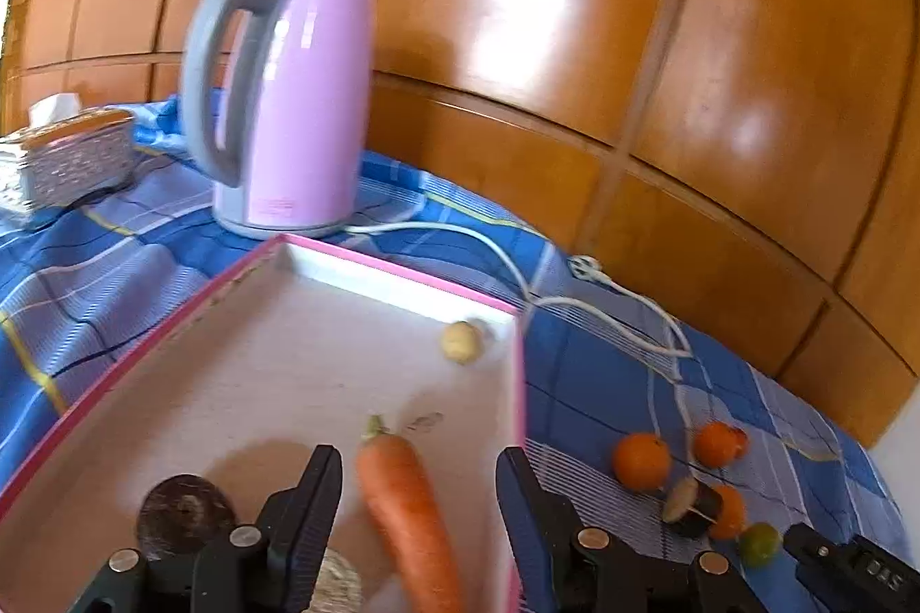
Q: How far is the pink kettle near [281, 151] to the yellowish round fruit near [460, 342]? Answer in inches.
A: 8.3 in
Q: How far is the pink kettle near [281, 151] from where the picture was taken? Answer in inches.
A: 12.1 in
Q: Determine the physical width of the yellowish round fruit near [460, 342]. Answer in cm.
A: 2.8 cm
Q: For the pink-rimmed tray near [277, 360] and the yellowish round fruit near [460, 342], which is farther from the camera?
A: the yellowish round fruit
